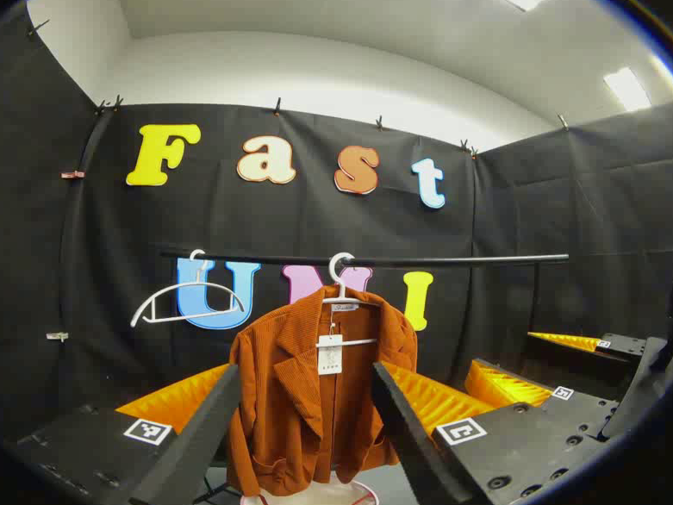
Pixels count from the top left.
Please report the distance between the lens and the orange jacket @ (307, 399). From where the picture was taken, the orange jacket @ (307, 399) is about 16.7 in away.
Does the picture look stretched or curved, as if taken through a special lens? Yes, a wide fisheye-like view
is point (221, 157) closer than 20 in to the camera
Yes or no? no
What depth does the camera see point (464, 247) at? Along the camera's viewing axis, point (464, 247) is 45.1 in out.
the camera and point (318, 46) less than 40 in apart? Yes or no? no
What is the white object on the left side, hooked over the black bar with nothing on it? An empty clothes hanger
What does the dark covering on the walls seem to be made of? It seems to be made of black fabric or a similar sheet material.
